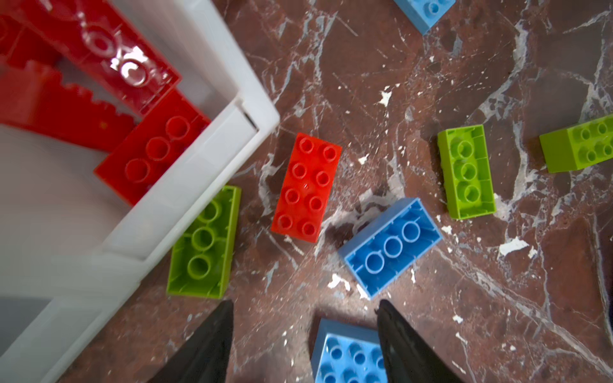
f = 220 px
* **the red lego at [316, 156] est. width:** 3.1 centimeters
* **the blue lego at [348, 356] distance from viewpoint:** 14.2 centimeters
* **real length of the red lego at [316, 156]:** 6.3 centimeters
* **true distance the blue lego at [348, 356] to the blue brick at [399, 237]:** 8.2 centimeters
